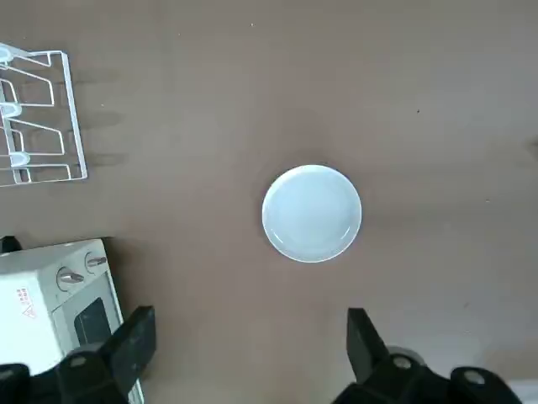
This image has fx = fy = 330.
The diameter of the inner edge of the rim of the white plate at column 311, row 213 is 6.7 inches.
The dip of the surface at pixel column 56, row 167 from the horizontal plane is 2°.
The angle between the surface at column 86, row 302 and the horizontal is 87°.
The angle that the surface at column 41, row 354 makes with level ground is 0°.
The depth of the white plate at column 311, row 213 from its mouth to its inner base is 0.5 inches.
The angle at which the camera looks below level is 81°.
